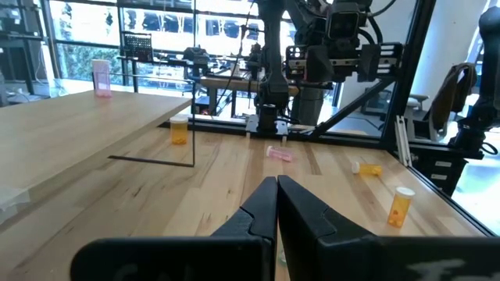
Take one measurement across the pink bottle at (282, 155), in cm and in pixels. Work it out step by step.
Physical size ≈ 6.5 cm
Endpoints: (266, 150), (291, 158)
Apparent size = sqrt((291 - 266)^2 + (158 - 150)^2) = 26 px
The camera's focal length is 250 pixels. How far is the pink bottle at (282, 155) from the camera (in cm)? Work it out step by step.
Distance = focal length * physical size / apparent size = 250 * 6.5 / 26 = 62.5 cm
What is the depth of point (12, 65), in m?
3.30
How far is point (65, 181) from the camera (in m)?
0.19
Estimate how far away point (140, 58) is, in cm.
380.8
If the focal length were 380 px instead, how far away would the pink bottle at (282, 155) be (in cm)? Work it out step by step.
Distance = focal length * physical size / apparent size = 380 * 6.5 / 26 = 95.0 cm
